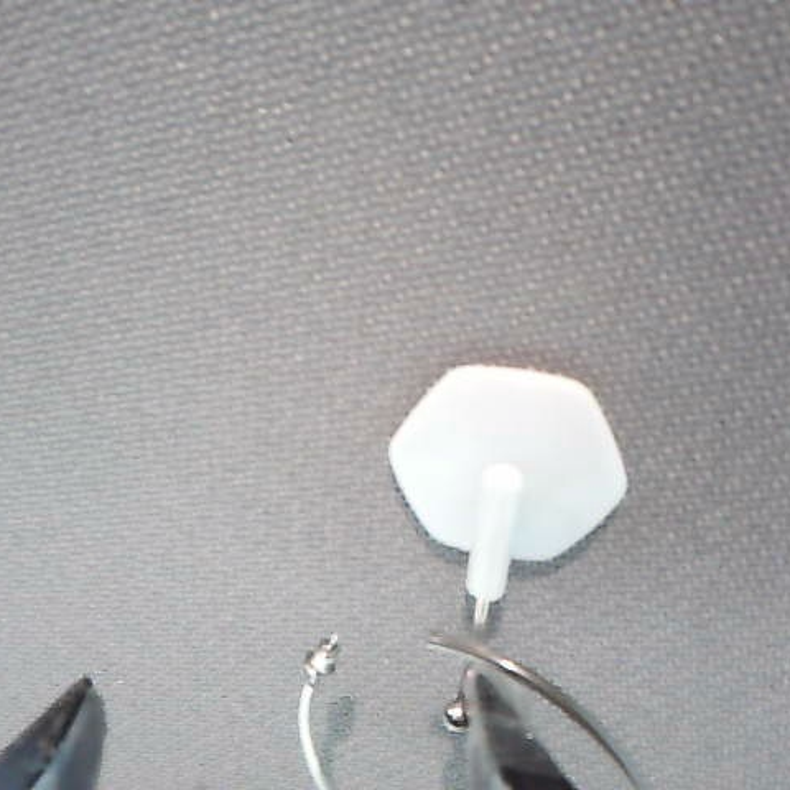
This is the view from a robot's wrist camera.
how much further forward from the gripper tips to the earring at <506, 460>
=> That'd be 0.018m.
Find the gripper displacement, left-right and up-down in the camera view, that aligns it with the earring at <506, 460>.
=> Go 0.028m right and 0.022m up.
